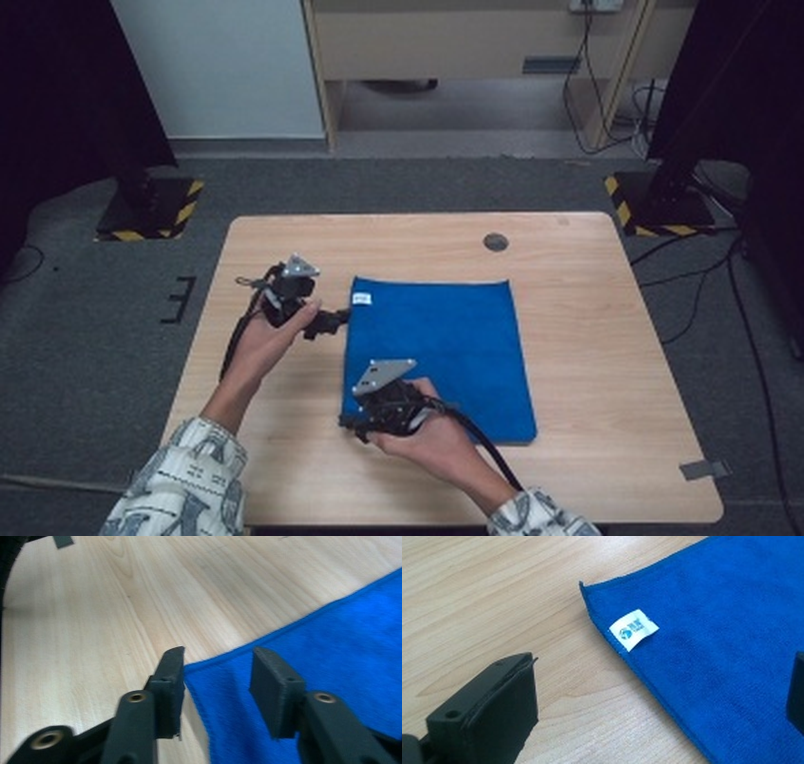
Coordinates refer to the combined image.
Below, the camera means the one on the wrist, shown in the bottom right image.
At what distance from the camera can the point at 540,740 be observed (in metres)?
0.173

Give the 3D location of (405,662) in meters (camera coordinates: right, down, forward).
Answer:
(-0.127, 0.008, 0.202)

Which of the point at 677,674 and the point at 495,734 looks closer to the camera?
the point at 495,734

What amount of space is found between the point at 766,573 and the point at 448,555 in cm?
25.7

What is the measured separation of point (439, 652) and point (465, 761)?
16.1 cm

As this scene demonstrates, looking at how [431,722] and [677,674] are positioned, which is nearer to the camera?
[431,722]

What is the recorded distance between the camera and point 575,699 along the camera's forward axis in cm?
18.4

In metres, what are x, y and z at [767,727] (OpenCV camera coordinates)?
(0.097, 0.046, 0.166)

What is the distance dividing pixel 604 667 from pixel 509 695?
0.116 m

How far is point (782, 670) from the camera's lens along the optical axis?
182 mm

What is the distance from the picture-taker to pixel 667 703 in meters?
0.176

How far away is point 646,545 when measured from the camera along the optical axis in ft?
0.819

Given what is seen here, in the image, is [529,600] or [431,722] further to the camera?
[529,600]

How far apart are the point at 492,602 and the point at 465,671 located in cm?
5.7

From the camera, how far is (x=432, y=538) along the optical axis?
0.862 ft

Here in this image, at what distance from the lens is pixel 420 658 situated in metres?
0.204

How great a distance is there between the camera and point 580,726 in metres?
0.175

